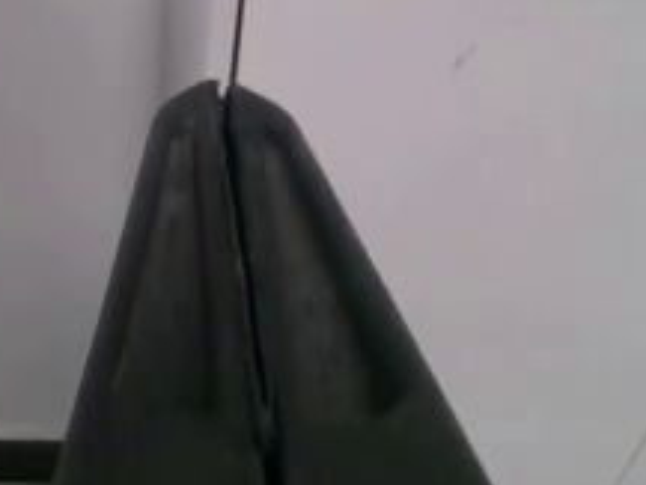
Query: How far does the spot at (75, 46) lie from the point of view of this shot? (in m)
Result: 0.528 meters
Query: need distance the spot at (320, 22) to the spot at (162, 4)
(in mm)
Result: 285 millimeters
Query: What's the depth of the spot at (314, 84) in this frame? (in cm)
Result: 27.2 centimeters
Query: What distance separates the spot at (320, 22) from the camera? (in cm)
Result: 25.6 centimeters
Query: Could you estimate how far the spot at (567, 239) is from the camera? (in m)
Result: 0.342 meters
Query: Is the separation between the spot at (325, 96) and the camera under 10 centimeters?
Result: No
